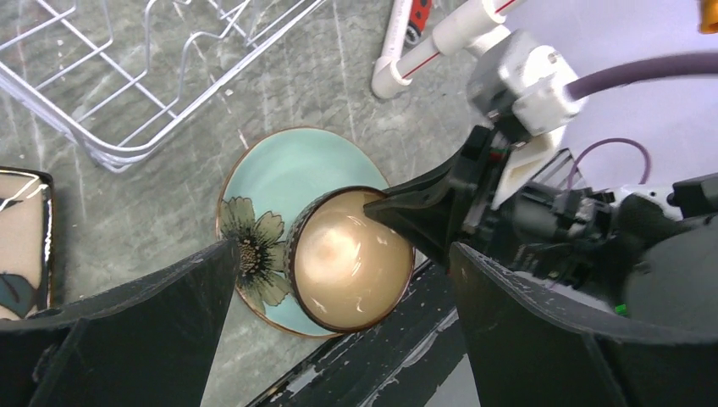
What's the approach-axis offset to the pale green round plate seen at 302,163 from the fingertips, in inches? 7.2 inches.
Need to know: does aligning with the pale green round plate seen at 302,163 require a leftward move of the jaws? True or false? True.
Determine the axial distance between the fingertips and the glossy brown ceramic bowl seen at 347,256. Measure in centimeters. 8.5 centimeters.
